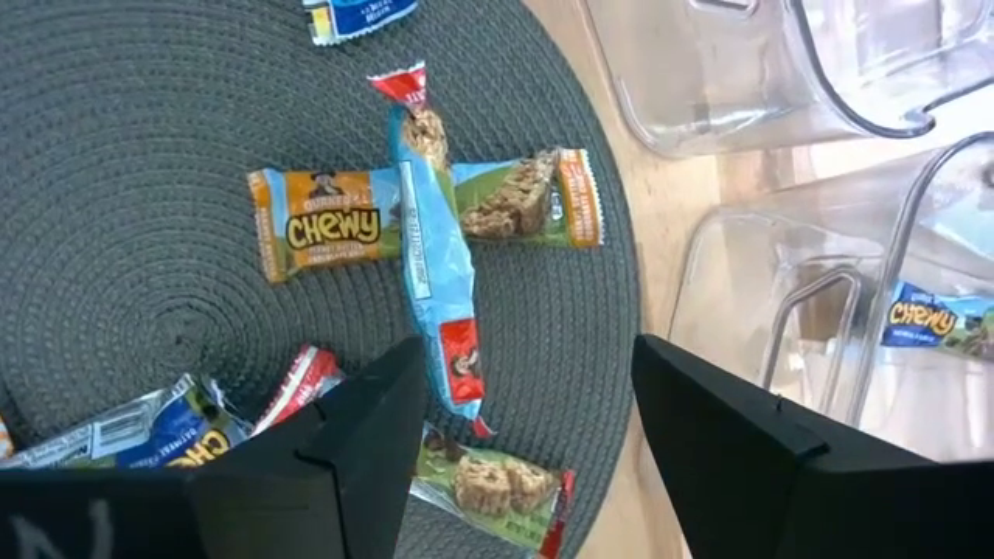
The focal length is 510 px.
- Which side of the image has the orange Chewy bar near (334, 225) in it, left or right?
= left
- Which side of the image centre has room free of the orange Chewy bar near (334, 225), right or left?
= right
